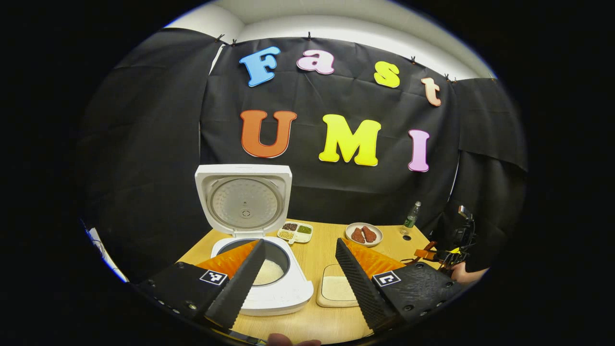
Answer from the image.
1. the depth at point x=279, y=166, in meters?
Approximately 0.344 m.
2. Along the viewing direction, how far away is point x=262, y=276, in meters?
Approximately 0.322 m.
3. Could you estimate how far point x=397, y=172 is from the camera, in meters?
Approximately 0.766 m.
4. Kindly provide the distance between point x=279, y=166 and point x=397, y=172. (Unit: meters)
Approximately 0.719 m.
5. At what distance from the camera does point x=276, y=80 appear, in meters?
Approximately 0.688 m.
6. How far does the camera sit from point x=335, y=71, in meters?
Approximately 0.676 m.
